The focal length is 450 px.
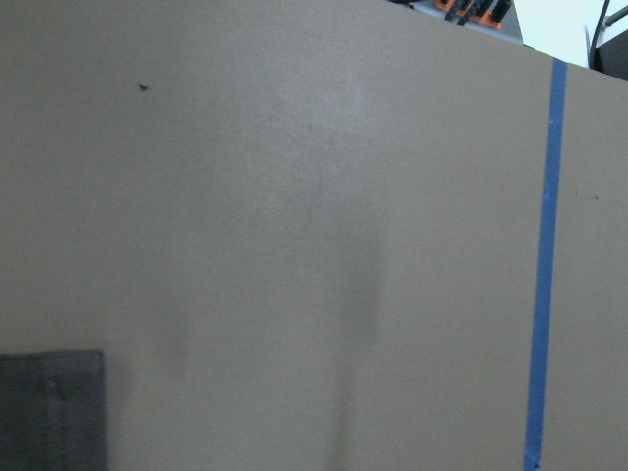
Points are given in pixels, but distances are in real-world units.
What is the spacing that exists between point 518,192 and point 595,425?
0.465ft

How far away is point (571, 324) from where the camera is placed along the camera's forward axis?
0.263 meters

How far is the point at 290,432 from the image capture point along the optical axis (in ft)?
0.696

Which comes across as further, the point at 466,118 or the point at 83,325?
the point at 466,118

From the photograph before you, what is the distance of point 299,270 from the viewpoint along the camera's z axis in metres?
0.222

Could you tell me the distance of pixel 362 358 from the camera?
0.226 metres

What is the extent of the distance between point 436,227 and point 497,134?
70mm

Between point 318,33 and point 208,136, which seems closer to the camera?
point 208,136

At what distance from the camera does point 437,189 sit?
244mm

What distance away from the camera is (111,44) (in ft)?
0.688

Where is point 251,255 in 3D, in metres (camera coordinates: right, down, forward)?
(-0.030, 0.010, 0.216)

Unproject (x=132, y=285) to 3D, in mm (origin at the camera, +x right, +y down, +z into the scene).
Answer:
(-80, 22, 199)

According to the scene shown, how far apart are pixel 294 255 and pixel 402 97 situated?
108 millimetres

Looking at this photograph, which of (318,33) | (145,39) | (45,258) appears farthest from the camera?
(318,33)

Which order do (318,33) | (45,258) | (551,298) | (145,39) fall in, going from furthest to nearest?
1. (551,298)
2. (318,33)
3. (145,39)
4. (45,258)

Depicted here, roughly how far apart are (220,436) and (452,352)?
0.408 ft

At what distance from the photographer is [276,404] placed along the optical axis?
0.694 ft

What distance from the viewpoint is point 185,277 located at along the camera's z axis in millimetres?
206

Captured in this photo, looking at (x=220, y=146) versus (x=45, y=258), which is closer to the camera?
(x=45, y=258)

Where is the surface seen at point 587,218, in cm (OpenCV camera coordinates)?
(16.5, -1.0, 27.4)

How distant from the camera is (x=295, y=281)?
0.221m

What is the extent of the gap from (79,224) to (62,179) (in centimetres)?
2.1
